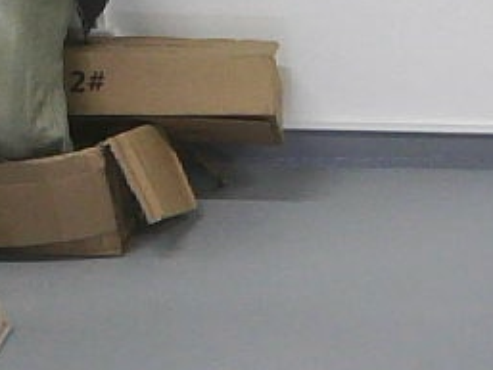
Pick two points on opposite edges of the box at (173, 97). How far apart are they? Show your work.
True span ≈ 25.2 cm
Endpoints: (173, 39), (173, 140)
Span in pixels = 140 − 39 = 101 px
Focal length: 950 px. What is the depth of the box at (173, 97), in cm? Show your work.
Depth = focal length × true span / span in pixels = 950 × 25.2 / 101 = 237.0 cm
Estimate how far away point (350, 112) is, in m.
2.52
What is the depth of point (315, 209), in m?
2.34
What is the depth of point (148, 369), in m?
1.73
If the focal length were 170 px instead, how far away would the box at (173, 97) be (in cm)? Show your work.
Depth = focal length × true span / span in pixels = 170 × 25.2 / 101 = 42.4 cm
